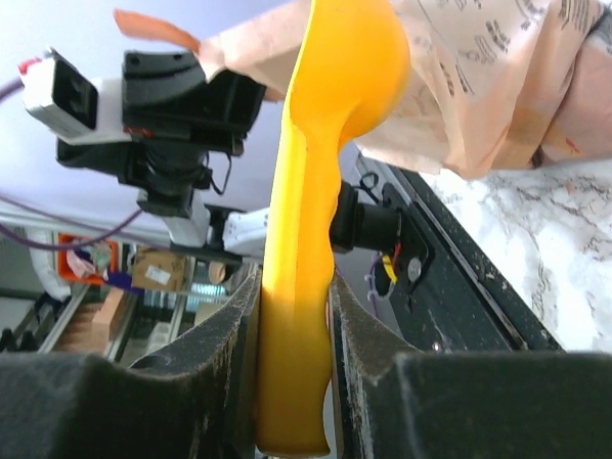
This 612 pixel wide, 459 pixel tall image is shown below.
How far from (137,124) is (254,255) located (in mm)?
391

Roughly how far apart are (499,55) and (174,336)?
2.656 metres

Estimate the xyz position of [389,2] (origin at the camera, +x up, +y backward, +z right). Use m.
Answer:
(0.087, -0.152, 0.032)

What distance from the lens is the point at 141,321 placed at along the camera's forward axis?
8.913 ft

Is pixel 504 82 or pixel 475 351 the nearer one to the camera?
pixel 504 82

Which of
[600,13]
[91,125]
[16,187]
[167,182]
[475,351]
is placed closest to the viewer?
[600,13]

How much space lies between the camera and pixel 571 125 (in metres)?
0.250

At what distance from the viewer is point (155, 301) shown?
9.264 ft

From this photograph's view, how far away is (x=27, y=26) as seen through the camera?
0.650m

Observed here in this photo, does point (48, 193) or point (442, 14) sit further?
point (48, 193)

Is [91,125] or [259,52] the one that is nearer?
[259,52]

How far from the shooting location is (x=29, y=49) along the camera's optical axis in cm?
66.6

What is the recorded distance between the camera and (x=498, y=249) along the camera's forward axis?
0.353 m

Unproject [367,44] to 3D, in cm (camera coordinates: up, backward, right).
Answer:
(6.6, -14.2, 2.2)

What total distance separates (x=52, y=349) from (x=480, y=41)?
2620 mm

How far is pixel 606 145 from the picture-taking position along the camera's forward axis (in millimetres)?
246

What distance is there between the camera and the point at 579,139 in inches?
9.91

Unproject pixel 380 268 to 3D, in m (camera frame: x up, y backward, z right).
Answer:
(-0.058, -0.599, 0.111)

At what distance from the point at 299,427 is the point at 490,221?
32.3 centimetres

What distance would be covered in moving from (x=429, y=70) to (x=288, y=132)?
117mm

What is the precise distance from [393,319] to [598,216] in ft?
1.017

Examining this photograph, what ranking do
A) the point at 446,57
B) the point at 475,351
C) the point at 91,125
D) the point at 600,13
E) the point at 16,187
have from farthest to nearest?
1. the point at 16,187
2. the point at 475,351
3. the point at 91,125
4. the point at 600,13
5. the point at 446,57

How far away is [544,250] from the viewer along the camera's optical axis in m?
0.300
